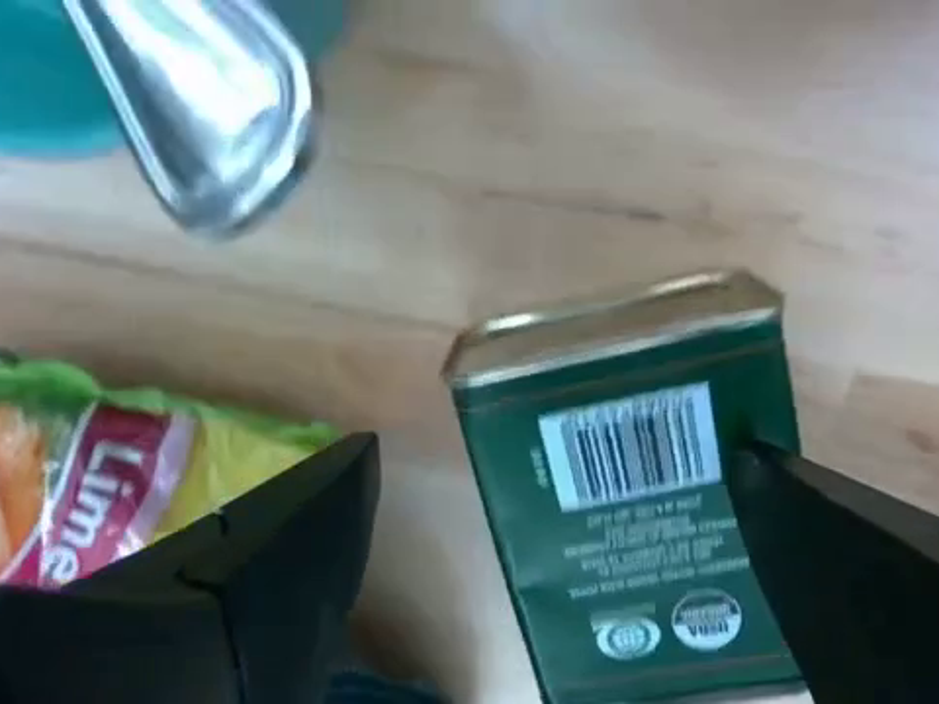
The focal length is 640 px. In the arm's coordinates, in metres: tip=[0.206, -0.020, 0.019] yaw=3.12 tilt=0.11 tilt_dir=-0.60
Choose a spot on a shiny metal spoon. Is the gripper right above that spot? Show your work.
Shiny metal spoon: pixel (208, 96)
Going straight down, the gripper lands at: (560, 453)
Offset right in the image ≈ -0.034 m
Offset up in the image ≈ 0.055 m
Image right, in the arm's axes = (cos(yaw), sin(yaw)) = (cos(3.12), sin(3.12)) = (-1.000, 0.022)
Image up, in the arm's axes = (-sin(yaw), cos(yaw)) = (-0.022, -1.000)
Move = offset right × image right + offset up × image up = -0.034 × (-1.000, 0.022) + 0.055 × (-0.022, -1.000) = (0.033, -0.056) m
New position = tip + move = (0.206, -0.020) + (0.033, -0.056) = (0.239, -0.076) m
Length of the move = √(0.033² + (-0.056)²) = 0.065 m
Lined up (within 0.02 m)? 0.065 ≥ 0.02, so no
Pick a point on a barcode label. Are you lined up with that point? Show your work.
Barcode label: pixel (646, 489)
Going straight down, the gripper lands at: (560, 453)
Offset right in the image ≈ 0.016 m
Offset up in the image ≈ -0.007 m
Image right, in the arm's axes = (cos(yaw), sin(yaw)) = (cos(3.12), sin(3.12)) = (-1.000, 0.022)
Image up, in the arm's axes = (-sin(yaw), cos(yaw)) = (-0.022, -1.000)
Move = offset right × image right + offset up × image up = 0.016 × (-1.000, 0.022) + (-0.007) × (-0.022, -1.000) = (-0.016, 0.007) m
New position = tip + move = (0.206, -0.020) + (-0.016, 0.007) = (0.190, -0.013) m
Length of the move = √((-0.016)² + 0.007²) = 0.017 m
Lined up (within 0.02 m)? 0.017 < 0.02, so yes
